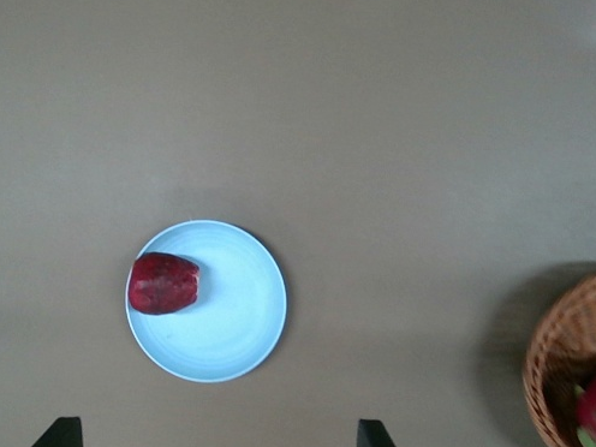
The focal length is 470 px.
If the robot shifts sideways to the camera's right, does it go away from or toward the dark red apple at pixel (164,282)? Away from
With the camera turning leftward, would whatever is at the centre of the current view leave the shot later or earlier than the dark red apple? Earlier
